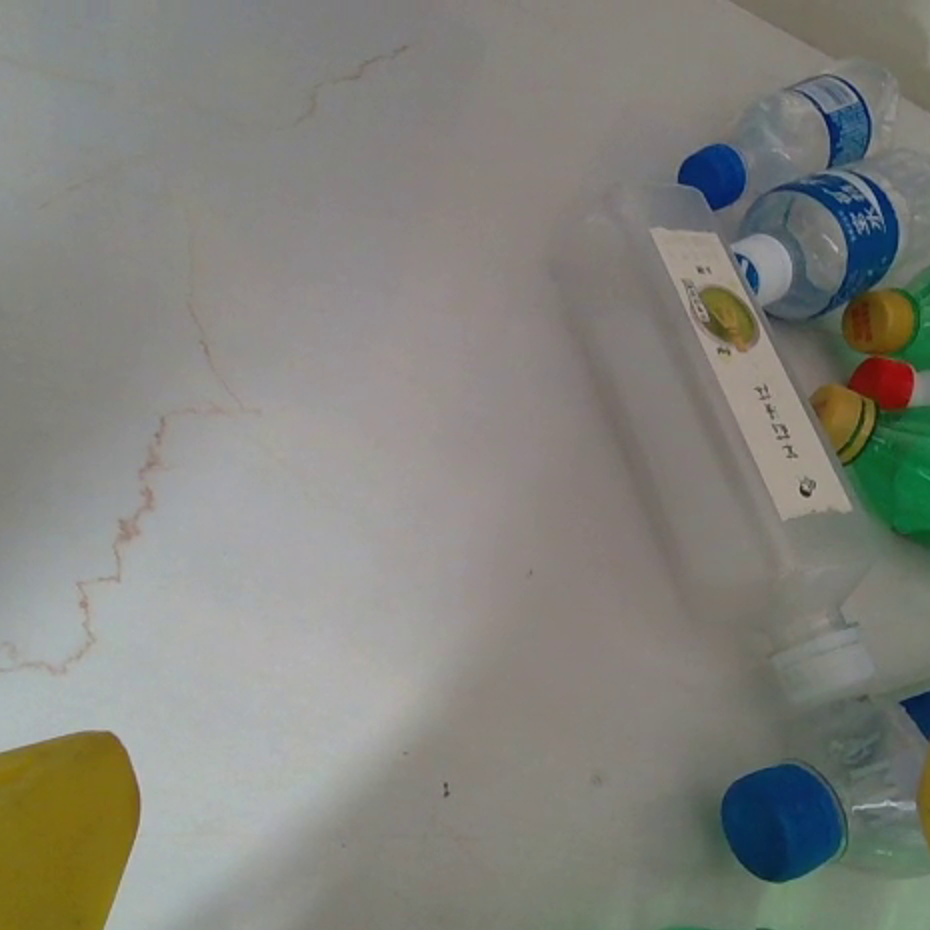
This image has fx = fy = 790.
(1) Would the red cap seen at [883, 379] be on the right or left hand side of a person facing the camera head-on?
(a) right
(b) left
Solution: b
(2) After a vertical flip (top swapped with bottom), which half of the image would the red cap seen at [883, 379] be in, right or left?
(a) left
(b) right
Solution: b
